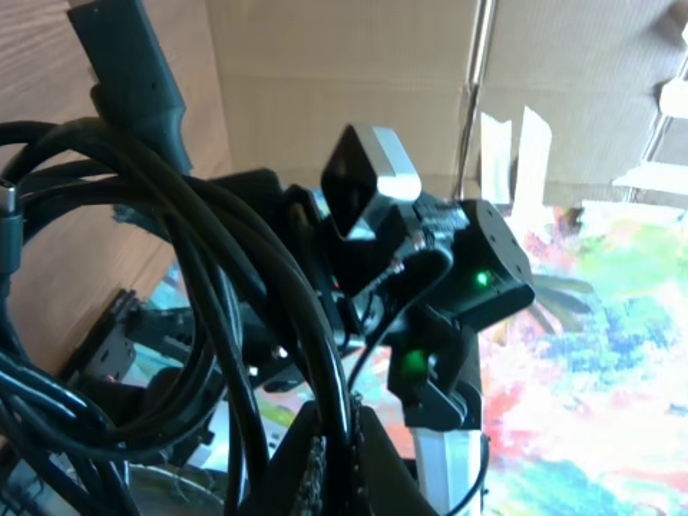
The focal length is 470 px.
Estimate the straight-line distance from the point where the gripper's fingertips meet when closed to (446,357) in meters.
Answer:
0.22

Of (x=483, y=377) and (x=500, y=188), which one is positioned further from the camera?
(x=483, y=377)

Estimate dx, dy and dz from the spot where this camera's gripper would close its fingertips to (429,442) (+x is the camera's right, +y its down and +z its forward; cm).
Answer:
(6.9, 11.3, 27.5)

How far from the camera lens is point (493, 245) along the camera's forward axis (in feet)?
0.86

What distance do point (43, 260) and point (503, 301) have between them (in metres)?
0.43

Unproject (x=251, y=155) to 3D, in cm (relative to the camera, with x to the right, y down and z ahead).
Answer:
(-17.8, -19.7, 89.7)

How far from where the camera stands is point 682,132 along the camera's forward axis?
769mm

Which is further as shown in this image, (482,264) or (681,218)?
(681,218)

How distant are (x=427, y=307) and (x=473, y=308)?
0.094 feet

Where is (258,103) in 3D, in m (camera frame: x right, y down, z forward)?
(-0.152, -0.275, 0.829)

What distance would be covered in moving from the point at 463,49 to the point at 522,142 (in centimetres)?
19.5

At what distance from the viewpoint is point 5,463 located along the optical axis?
0.41 m

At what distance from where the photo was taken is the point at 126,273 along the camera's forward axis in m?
0.59

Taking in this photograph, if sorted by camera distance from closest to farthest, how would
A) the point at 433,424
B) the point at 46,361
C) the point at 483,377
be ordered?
the point at 433,424, the point at 46,361, the point at 483,377

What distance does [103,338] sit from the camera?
0.53 m

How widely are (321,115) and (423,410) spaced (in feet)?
2.07

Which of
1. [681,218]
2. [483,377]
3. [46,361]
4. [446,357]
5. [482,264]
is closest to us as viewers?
[482,264]

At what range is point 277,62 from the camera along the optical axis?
780 millimetres

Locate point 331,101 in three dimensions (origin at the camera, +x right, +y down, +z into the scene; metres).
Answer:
(-0.021, -0.273, 0.811)

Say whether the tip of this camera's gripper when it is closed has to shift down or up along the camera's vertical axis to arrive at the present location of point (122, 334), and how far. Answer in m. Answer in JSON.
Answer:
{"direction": "down", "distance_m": 0.059}

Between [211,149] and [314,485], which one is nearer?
[314,485]

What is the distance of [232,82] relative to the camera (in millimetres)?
810

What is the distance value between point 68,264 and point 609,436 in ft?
4.83

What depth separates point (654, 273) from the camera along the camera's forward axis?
962mm

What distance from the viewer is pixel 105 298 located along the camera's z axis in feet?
1.82

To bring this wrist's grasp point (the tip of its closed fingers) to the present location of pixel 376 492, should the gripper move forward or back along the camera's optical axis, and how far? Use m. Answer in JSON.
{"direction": "back", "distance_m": 0.036}

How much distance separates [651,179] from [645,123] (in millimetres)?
115
